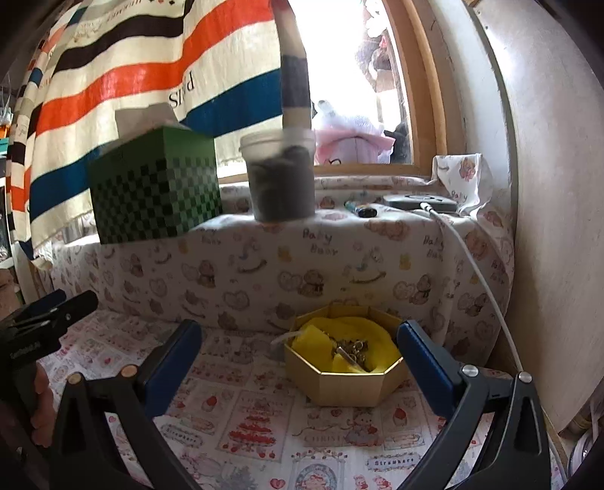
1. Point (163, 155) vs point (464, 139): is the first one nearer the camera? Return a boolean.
True
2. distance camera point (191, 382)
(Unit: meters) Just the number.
0.198
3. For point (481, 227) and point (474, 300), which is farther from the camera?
point (474, 300)
